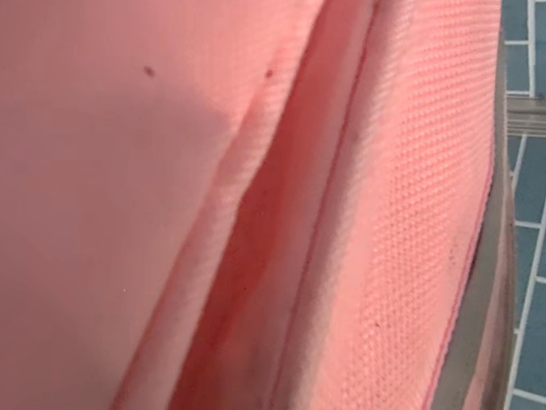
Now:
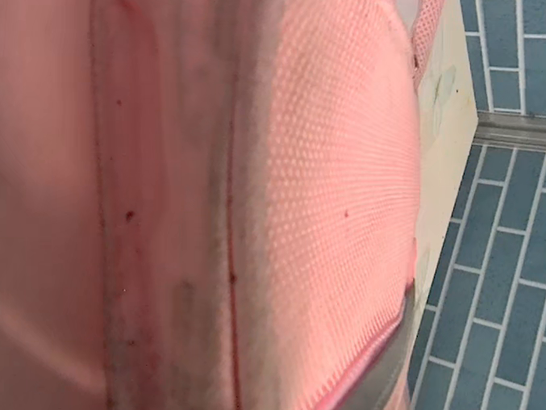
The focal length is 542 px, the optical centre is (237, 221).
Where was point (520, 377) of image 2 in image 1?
[543, 387]
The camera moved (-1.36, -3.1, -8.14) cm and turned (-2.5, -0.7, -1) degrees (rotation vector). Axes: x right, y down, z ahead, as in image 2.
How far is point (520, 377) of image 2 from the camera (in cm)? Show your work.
In image 1: (543, 387)
Lens distortion: small, but non-square pixels can throw off triangulation
Depth by eye ≈ 67.8 cm
